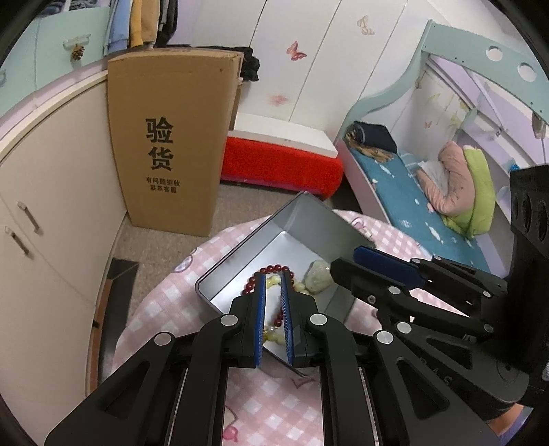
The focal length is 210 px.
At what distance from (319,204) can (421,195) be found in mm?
1414

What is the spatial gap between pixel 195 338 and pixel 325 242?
188 millimetres

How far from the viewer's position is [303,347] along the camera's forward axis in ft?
0.223

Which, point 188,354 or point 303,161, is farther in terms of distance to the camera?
point 303,161

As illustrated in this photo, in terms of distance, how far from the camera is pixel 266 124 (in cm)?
119.5

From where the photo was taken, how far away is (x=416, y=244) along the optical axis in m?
0.329

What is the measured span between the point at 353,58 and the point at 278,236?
1.396 m

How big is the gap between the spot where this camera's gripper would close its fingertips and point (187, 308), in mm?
94

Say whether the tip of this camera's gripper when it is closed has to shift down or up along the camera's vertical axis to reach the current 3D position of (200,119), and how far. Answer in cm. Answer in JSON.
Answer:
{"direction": "up", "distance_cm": 39.0}

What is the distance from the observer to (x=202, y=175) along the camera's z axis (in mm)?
781

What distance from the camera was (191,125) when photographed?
0.607 meters

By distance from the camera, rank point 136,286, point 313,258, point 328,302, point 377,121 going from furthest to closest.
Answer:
1. point 377,121
2. point 136,286
3. point 313,258
4. point 328,302

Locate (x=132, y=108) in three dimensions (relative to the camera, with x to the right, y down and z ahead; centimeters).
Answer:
(-46.0, -40.2, 50.7)

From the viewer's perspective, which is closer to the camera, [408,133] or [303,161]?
[303,161]

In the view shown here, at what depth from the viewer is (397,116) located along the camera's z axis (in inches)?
49.61

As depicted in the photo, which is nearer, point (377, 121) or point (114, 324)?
point (114, 324)

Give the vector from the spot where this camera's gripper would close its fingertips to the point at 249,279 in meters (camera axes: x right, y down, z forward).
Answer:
(-0.021, 0.015, 0.074)

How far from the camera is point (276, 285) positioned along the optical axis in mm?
208

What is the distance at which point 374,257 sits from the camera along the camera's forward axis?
13.9 centimetres

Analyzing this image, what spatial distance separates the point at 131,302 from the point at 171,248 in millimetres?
341

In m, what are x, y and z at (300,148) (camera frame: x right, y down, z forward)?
(0.171, -0.465, 1.161)

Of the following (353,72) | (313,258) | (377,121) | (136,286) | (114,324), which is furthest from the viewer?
(377,121)

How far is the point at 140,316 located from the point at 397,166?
5.485ft

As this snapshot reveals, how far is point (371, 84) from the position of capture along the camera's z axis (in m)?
1.085

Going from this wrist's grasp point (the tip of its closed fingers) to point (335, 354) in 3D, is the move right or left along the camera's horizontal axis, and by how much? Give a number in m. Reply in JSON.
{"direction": "right", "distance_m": 0.021}

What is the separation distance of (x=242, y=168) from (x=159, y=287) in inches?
42.92

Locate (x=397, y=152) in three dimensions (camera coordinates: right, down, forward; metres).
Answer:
(1.078, -0.656, 1.489)
